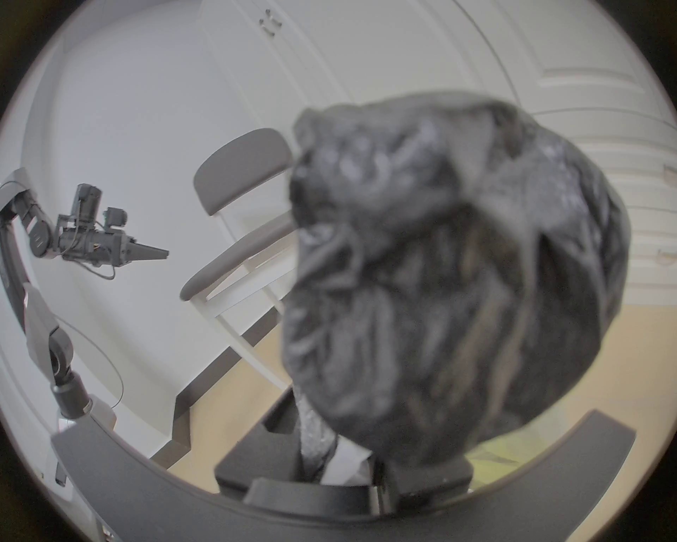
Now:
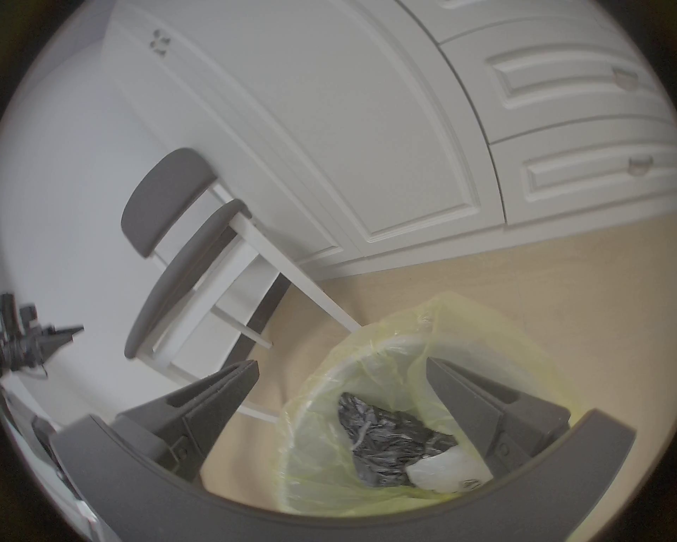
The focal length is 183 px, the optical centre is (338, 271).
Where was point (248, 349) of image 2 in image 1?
[272, 320]
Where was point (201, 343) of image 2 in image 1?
[233, 305]
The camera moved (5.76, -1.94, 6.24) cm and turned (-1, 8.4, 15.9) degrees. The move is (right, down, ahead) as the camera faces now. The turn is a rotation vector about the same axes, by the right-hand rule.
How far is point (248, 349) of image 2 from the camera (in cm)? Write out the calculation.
Same point in image 1: (272, 320)
Lens distortion: too large to triangulate
Estimated depth ≈ 81.6 cm
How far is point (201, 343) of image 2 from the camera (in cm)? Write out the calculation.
Same point in image 1: (233, 305)
Lens distortion: too large to triangulate
Estimated depth ≈ 67.1 cm
